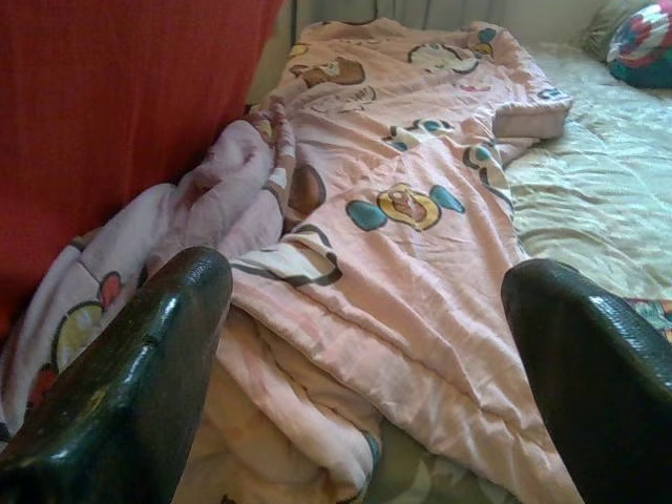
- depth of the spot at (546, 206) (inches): 25
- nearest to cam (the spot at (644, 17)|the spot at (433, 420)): spot at (433, 420)
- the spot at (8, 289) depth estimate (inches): 12
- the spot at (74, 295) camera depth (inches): 14
